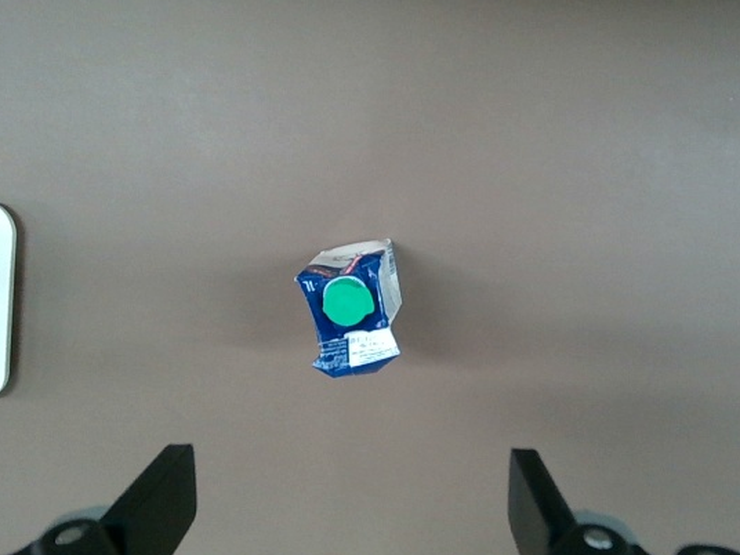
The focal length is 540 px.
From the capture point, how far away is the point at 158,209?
0.57 m

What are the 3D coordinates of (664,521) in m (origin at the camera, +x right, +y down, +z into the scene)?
(0.326, 0.270, 0.578)

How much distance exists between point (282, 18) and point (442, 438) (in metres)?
0.47

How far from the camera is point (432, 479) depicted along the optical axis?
590 mm

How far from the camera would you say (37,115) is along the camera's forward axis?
563 mm

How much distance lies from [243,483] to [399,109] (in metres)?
0.44

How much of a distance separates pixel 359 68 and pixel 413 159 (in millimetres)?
106

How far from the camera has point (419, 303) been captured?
56.3cm

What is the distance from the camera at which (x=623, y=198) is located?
53.2 cm

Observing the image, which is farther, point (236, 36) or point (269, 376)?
point (269, 376)

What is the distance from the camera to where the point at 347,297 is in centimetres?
36.9

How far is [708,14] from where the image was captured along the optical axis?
19.75 inches

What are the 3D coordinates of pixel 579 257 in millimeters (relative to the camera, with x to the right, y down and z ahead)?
(217, -21, 544)

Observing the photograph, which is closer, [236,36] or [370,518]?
[236,36]

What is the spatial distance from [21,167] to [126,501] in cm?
57.2

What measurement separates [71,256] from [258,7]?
1.075ft

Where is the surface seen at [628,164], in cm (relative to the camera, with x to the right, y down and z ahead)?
(26.3, -11.4, 52.7)

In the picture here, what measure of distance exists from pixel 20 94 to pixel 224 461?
44.5cm

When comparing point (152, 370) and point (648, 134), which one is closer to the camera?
point (648, 134)

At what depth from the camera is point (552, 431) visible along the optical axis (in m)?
0.57

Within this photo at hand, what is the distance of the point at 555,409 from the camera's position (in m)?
0.57
